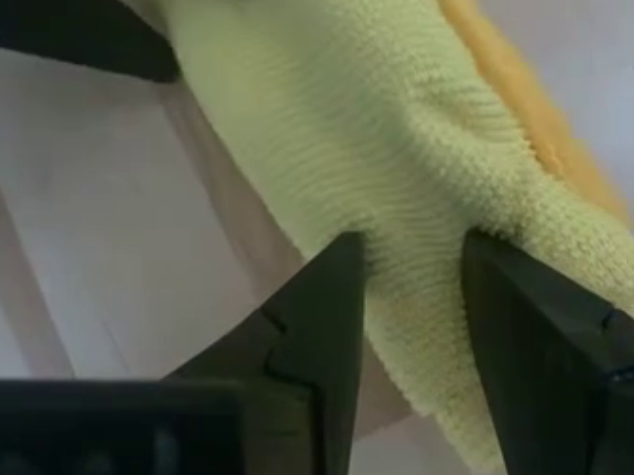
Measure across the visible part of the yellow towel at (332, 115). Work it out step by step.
True size ≈ 4.8 cm
Edge pixels: (249, 178), (450, 27)
Size in the image = √((450 - 249)² + (178 - 27)²) = 251 px
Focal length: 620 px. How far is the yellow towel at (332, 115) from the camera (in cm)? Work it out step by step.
Depth = focal length × true size / size in the image = 620 × 4.8 / 251 = 11.9 cm
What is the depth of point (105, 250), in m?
0.133
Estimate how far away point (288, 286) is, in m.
0.081
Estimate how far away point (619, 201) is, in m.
0.115
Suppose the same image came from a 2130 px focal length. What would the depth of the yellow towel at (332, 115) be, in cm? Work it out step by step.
Depth = focal length × true size / size in the image = 2130 × 4.8 / 251 = 40.7 cm
